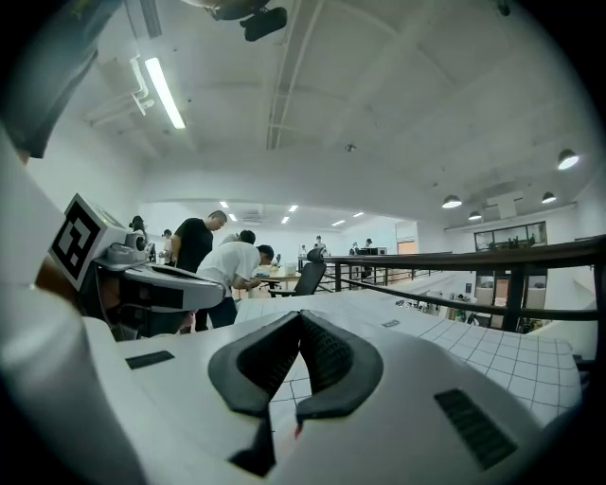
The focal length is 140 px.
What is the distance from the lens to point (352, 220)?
487.3 cm

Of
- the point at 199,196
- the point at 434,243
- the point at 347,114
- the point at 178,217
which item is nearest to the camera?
the point at 347,114

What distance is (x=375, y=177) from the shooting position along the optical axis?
11.404 feet

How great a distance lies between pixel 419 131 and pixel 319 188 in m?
2.560

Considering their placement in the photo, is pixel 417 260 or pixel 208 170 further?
pixel 208 170

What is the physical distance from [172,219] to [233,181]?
2448 mm

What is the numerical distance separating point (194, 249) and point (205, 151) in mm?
2679

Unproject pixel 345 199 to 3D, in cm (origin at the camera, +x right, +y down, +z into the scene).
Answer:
(101.1, -97.2, 332.0)

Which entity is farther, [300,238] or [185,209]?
[300,238]

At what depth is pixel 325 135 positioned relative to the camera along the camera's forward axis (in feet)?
8.704

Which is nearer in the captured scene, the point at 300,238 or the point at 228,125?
the point at 228,125

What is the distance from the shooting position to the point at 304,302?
0.818 m

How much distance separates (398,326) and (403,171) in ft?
14.739

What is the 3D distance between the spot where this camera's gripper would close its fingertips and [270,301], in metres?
0.804

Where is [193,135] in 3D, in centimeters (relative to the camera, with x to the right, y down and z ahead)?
(-223.9, -211.8, 210.9)

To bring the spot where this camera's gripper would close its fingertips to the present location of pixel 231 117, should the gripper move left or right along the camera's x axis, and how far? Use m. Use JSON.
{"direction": "left", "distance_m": 1.273}

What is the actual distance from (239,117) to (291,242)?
13.246ft

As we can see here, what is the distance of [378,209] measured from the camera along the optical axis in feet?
11.643

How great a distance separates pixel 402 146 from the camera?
8.381 feet

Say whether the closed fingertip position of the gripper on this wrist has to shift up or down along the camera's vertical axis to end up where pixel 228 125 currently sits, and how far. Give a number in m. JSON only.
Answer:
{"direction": "up", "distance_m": 2.201}

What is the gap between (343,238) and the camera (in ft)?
16.289

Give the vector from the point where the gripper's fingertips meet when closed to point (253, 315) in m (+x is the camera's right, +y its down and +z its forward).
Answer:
(-0.224, 0.300, 0.490)

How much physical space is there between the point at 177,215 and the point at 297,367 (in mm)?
4863

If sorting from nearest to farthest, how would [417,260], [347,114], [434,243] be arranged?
[417,260]
[347,114]
[434,243]

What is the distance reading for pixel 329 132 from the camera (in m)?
2.542

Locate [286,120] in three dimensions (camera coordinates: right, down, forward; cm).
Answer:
(-32.0, -225.3, 225.0)

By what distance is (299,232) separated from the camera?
206.38 inches
